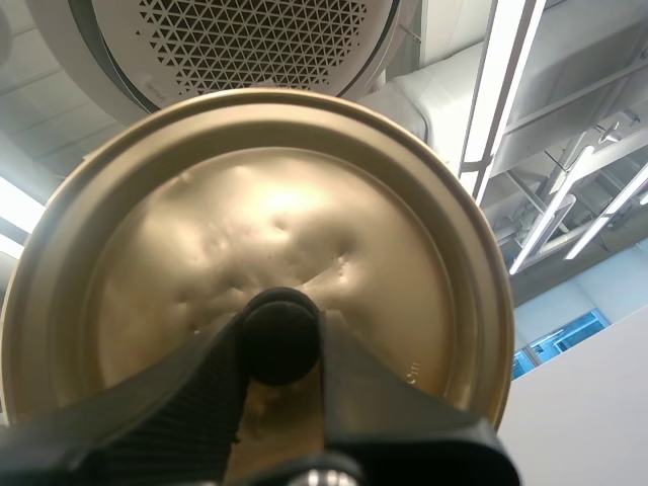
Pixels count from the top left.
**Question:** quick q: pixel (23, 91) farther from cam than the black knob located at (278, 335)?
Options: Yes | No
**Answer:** Yes

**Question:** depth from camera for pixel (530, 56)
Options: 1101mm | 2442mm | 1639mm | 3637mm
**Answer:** 2442mm

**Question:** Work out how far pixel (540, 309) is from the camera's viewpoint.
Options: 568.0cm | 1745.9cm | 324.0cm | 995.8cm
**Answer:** 568.0cm

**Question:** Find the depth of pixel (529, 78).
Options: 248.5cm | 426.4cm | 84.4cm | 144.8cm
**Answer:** 248.5cm

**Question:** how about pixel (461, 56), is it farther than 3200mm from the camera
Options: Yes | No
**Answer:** No

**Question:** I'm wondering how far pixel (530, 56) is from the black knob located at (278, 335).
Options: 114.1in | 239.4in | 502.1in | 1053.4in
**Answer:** 114.1in

